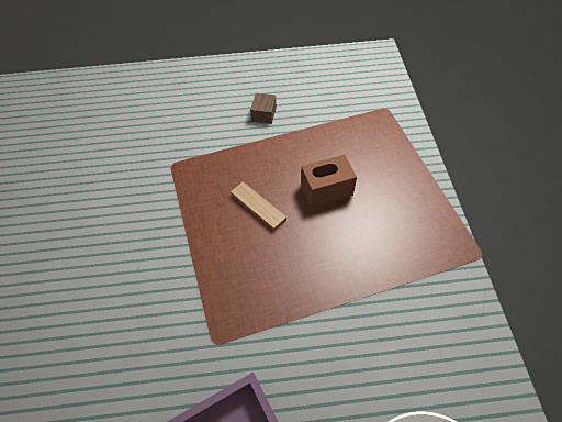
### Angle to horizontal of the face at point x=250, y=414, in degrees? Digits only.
0

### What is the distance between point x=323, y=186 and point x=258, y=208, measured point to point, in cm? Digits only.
8.9

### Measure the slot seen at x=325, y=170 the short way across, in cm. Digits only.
1.7

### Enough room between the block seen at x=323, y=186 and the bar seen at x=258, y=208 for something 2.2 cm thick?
yes

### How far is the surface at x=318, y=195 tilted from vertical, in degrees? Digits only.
0

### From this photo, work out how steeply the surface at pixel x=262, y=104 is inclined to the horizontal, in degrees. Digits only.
1

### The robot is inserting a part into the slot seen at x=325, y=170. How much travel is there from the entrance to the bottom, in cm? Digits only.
2.2

